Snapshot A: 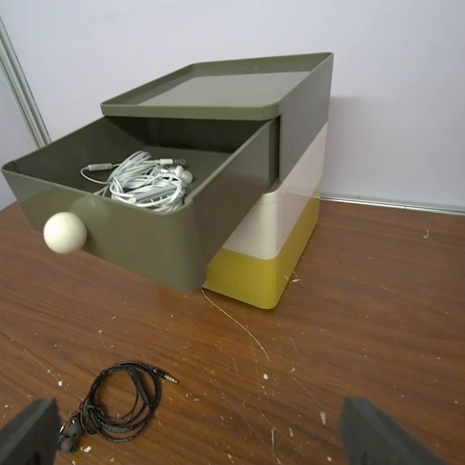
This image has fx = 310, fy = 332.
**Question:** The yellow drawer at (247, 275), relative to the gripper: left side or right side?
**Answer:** Right

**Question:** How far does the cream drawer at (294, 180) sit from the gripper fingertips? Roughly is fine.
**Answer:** 27 cm

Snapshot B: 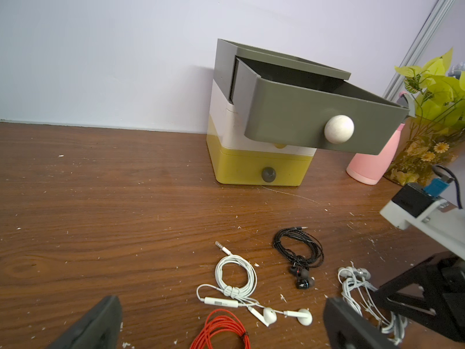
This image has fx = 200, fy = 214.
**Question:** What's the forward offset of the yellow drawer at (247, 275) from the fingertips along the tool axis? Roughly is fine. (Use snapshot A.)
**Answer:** 23 cm

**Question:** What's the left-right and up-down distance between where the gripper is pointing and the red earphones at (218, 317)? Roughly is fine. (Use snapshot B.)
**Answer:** 1 cm left, 11 cm down

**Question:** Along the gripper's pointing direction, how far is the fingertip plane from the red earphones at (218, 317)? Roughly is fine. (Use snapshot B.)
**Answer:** 6 cm

